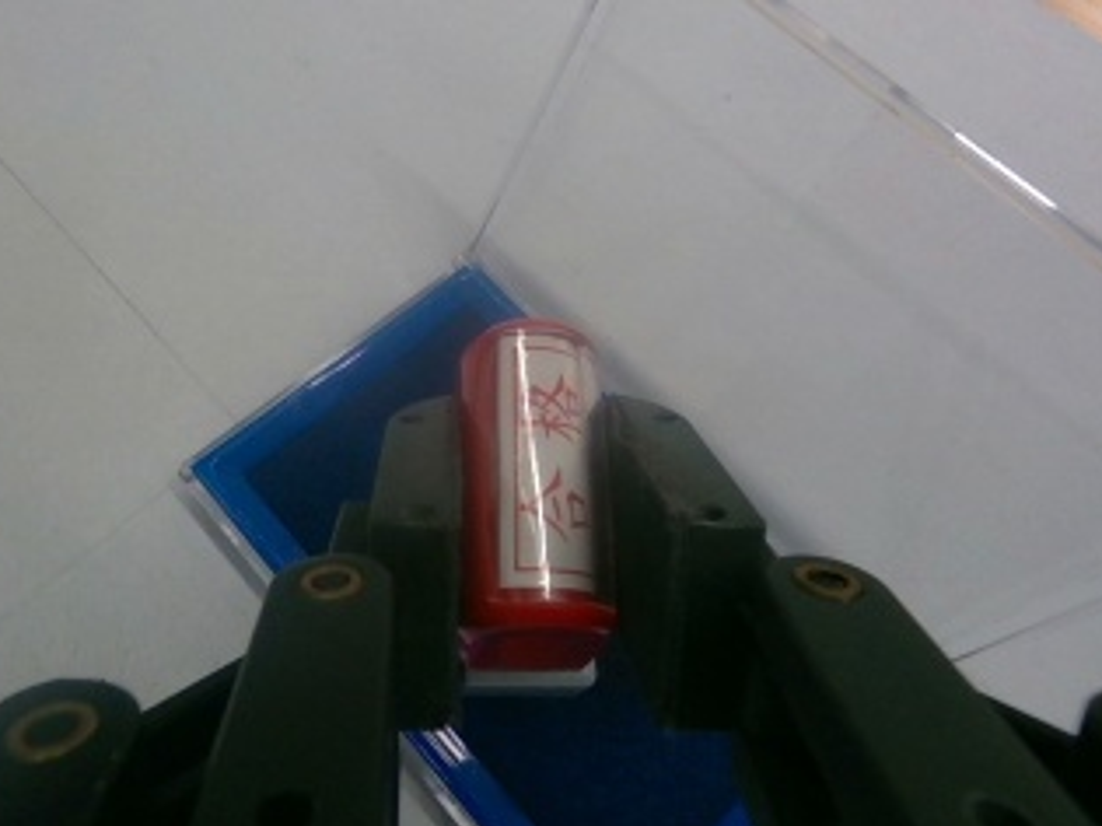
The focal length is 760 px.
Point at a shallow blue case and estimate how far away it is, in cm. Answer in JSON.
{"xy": [551, 764], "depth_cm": 14.9}
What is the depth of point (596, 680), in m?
0.154
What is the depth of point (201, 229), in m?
0.206
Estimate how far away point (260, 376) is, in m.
0.191
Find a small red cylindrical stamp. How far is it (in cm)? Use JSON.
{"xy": [533, 610], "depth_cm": 9.0}
